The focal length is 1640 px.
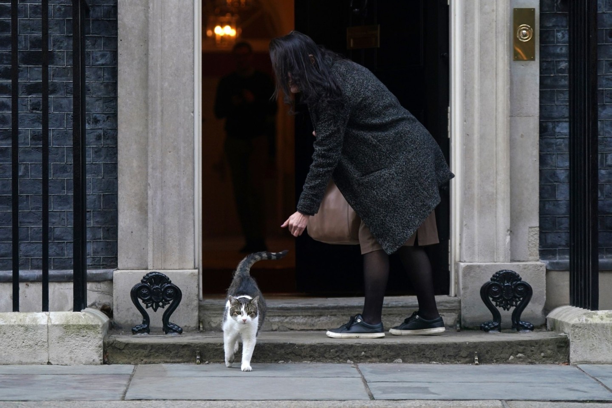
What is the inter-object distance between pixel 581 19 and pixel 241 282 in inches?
106

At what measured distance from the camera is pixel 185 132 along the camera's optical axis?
1078 cm

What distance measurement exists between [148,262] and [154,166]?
640mm

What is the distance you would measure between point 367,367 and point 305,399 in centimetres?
156

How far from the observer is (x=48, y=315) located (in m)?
9.59

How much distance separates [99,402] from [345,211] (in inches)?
106

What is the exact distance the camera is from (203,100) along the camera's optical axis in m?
21.6

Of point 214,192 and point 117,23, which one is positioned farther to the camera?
point 214,192

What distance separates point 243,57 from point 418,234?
8540 millimetres

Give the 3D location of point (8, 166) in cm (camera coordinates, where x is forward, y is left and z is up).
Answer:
(1087, 197, 25)

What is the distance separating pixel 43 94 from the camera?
31.1ft

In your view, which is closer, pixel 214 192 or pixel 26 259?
pixel 26 259

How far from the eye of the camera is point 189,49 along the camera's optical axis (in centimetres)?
1076

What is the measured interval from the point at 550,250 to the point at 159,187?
8.97ft

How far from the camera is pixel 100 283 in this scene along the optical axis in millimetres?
10859

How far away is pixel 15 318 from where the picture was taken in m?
9.55

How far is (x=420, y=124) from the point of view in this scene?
9.90 m

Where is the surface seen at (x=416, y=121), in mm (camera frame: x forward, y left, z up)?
(9906, -665, 496)

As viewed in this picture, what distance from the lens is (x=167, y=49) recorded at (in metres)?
10.7

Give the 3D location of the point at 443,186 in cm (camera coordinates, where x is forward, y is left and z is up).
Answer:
(1156, -97, 12)

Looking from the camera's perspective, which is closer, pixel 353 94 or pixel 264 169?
pixel 353 94
